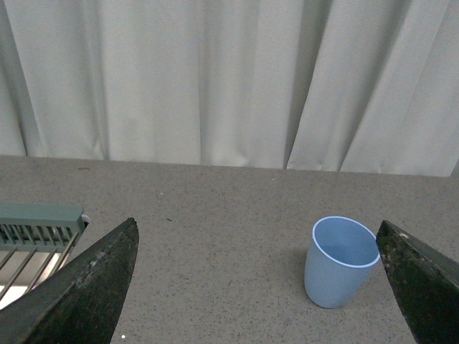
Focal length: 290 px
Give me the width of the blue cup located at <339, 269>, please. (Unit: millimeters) 77
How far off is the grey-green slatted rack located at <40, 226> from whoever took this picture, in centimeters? 47.1
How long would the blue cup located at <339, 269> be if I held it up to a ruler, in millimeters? 120
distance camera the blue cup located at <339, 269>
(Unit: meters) 0.320
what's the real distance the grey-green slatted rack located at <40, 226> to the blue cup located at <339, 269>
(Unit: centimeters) 46.3
